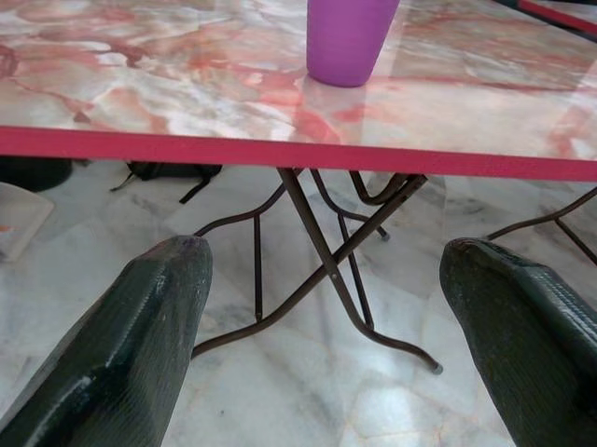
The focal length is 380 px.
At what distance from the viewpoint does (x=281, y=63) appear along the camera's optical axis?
0.339 metres

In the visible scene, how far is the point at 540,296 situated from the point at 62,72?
314mm

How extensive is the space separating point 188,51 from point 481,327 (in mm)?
334

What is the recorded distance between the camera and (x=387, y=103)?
0.989 ft

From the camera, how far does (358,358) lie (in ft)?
3.118

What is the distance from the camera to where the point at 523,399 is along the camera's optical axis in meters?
0.069

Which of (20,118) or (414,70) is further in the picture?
(414,70)

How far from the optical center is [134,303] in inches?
2.52

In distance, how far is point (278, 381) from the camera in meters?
0.877

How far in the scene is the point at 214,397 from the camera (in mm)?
829

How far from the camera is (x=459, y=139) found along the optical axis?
269 millimetres

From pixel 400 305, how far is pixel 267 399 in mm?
473

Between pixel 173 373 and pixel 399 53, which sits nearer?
pixel 173 373

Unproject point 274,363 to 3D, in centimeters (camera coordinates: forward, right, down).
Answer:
(90.8, -6.8, 33.4)

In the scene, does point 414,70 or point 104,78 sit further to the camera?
point 414,70

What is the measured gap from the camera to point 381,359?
95.7cm

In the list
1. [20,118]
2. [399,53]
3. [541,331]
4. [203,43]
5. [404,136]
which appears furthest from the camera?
[399,53]

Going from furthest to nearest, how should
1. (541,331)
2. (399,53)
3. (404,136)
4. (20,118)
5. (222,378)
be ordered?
(222,378), (399,53), (404,136), (20,118), (541,331)

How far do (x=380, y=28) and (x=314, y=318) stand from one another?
0.841 m

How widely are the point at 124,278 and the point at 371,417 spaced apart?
0.898 meters

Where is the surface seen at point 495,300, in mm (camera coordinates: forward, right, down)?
(78, 39, 16)

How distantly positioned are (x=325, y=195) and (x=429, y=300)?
44.3 cm

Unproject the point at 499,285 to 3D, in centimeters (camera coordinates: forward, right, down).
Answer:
(7.7, 4.0, 1.2)
